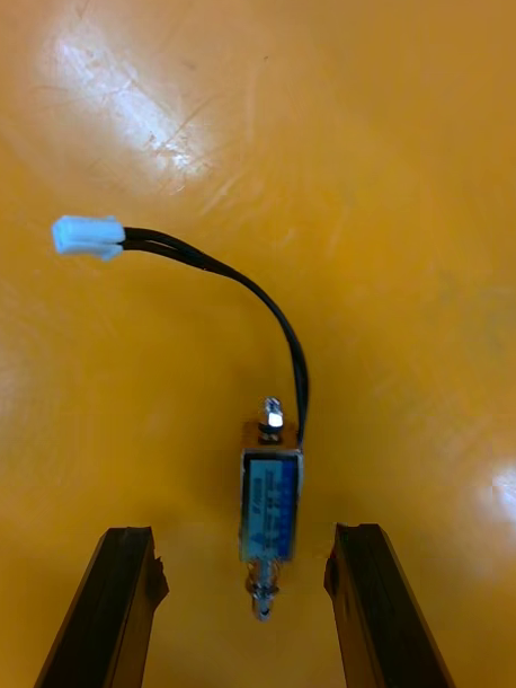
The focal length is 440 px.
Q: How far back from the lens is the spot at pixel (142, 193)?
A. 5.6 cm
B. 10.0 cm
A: B
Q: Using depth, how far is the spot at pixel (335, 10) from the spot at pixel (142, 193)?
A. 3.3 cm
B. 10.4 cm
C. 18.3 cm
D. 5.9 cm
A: D
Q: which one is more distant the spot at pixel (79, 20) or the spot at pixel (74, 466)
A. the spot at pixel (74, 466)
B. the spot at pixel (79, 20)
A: A
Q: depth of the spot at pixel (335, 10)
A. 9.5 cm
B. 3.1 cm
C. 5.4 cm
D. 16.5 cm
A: A
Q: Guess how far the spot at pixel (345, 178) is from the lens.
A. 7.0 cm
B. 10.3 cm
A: B
